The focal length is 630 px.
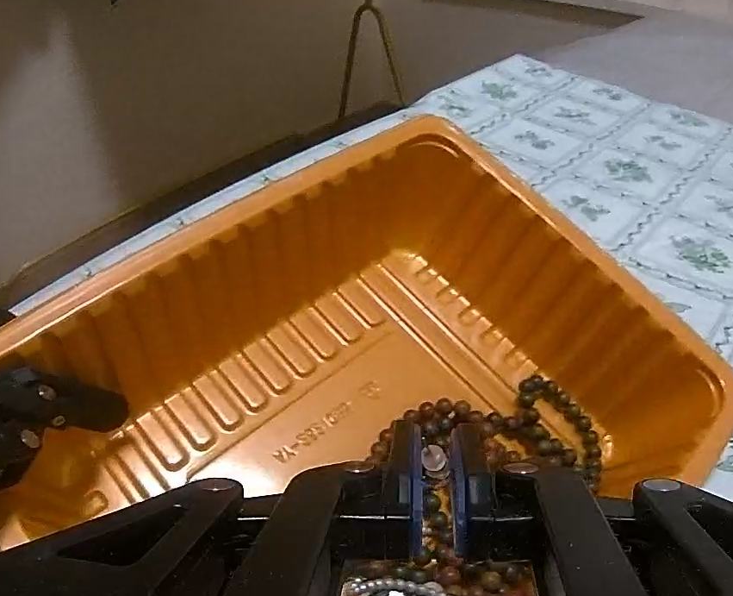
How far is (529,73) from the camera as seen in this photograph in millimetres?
716

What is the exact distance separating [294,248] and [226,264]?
3.6cm

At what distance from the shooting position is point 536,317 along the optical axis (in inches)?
12.06

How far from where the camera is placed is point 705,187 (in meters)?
0.499

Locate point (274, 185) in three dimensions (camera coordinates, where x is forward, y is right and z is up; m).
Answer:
(0.268, -0.039, 0.047)

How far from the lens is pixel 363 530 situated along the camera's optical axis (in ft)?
0.287

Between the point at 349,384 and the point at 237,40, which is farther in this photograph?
the point at 237,40

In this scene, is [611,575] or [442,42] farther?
[442,42]

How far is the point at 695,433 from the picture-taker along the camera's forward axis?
243 millimetres

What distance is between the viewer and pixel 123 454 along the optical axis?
0.252m

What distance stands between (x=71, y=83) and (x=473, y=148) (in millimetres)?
1180

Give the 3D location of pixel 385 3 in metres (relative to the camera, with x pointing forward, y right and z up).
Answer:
(1.598, 0.038, 0.784)

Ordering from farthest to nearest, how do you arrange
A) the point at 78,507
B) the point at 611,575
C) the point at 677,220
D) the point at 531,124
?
1. the point at 531,124
2. the point at 677,220
3. the point at 78,507
4. the point at 611,575

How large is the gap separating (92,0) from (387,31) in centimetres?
73.6

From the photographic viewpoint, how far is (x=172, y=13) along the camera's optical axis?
126.9cm

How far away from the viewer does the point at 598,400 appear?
0.294 metres

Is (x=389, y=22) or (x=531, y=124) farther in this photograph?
(x=389, y=22)

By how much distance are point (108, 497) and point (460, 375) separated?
0.169 meters

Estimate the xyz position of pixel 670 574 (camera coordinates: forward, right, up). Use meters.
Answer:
(0.068, 0.037, -0.035)

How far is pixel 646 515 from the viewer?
7.9 centimetres

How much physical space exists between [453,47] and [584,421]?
155.2cm

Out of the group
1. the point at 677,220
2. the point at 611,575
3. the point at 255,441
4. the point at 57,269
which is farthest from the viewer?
the point at 57,269
